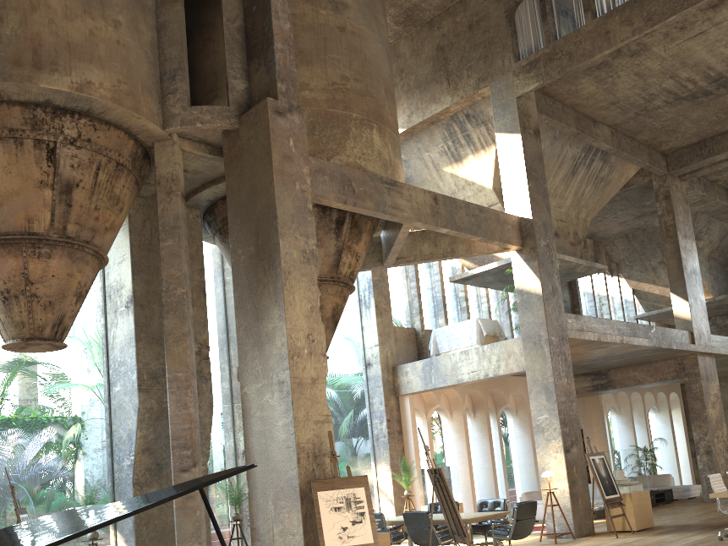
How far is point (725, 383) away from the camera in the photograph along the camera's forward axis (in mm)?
27476

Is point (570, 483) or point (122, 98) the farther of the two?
point (570, 483)

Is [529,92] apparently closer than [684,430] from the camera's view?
Yes

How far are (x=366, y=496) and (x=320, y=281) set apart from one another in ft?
16.1

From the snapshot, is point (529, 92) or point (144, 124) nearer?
point (144, 124)

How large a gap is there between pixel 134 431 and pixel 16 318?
2704 mm

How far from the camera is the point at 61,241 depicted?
31.7 feet

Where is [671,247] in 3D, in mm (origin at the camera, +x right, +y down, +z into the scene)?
(8292, -667, 20333)

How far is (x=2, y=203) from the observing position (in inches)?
367

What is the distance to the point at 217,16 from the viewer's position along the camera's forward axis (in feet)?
42.0

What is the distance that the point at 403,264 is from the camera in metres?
15.3

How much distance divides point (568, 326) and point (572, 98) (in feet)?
17.3

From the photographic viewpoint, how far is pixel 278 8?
34.6 ft

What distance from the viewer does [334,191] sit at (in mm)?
11645

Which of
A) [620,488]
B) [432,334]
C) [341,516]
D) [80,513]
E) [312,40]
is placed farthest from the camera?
[620,488]

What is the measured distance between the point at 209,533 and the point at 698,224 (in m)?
19.6

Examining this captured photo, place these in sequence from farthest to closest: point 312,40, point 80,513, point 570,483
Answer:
point 570,483 > point 312,40 > point 80,513

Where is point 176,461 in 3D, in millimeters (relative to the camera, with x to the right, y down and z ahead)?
(-2424, 2420, 9354)

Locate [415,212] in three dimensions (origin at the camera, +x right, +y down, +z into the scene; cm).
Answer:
(88, -101, 1290)

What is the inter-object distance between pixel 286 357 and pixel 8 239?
3.80 metres

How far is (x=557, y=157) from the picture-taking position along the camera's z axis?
18636 mm

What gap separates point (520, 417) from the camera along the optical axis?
68.2 ft

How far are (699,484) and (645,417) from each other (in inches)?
164
